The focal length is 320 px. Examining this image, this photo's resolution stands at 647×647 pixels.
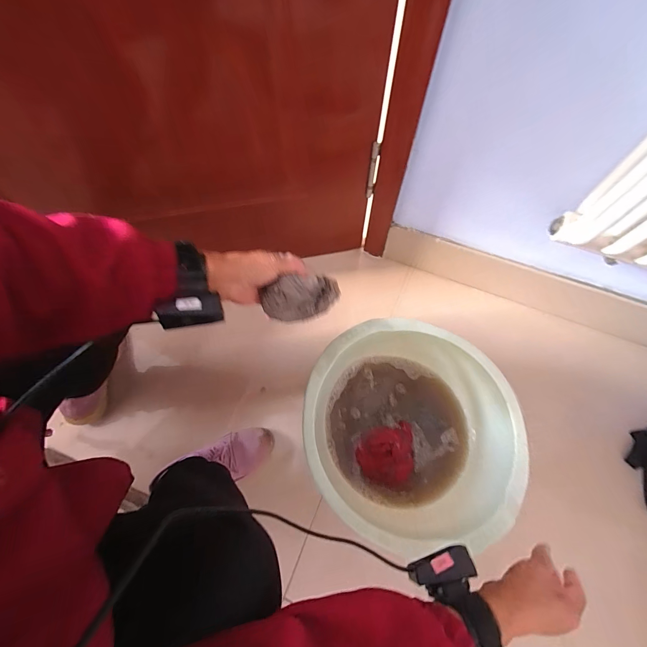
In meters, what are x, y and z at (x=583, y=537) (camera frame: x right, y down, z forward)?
(0.650, 0.535, 0.799)

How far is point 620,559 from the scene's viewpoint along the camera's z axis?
73.6cm

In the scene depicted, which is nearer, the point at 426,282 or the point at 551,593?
the point at 551,593

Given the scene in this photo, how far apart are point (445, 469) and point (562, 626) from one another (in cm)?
31.2

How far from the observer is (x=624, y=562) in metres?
0.728

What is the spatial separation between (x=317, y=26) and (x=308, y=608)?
124.0cm

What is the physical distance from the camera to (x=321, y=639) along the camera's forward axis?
0.249 m

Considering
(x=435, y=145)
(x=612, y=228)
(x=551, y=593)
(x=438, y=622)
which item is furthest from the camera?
(x=435, y=145)

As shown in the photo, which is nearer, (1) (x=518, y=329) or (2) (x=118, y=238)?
(2) (x=118, y=238)

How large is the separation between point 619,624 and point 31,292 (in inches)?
45.23

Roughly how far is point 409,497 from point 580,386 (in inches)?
22.87

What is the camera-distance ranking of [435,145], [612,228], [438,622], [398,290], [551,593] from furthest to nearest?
[398,290]
[435,145]
[612,228]
[551,593]
[438,622]

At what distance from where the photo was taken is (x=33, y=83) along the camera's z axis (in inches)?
20.15

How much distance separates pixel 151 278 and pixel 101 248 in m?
0.049

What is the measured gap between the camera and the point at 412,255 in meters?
0.804

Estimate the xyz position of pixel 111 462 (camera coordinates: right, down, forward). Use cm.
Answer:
(-25.1, 16.5, 37.8)

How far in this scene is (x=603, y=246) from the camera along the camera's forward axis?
0.502 meters

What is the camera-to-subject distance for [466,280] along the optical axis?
81.4 cm

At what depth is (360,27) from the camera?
1.002 metres

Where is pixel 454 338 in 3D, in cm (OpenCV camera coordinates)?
(25.0, 2.9, 61.1)

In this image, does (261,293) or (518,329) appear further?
(518,329)

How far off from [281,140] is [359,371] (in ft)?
2.335

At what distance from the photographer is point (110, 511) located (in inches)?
13.15
